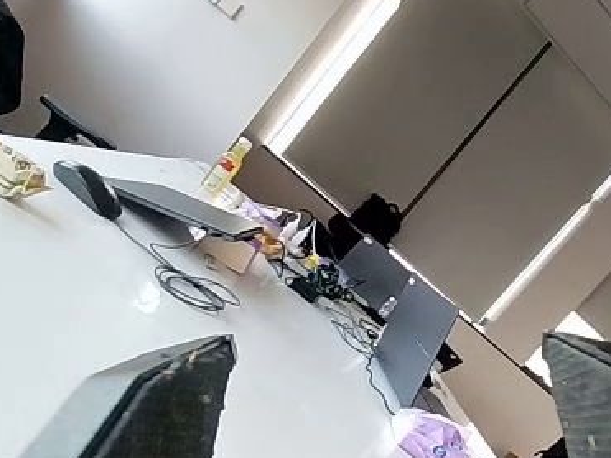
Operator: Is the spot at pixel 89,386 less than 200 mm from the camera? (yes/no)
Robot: yes
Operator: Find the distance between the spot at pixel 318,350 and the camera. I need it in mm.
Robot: around 905 mm
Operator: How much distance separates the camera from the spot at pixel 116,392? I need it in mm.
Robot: around 69 mm
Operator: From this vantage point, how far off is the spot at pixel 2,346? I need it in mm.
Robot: around 363 mm
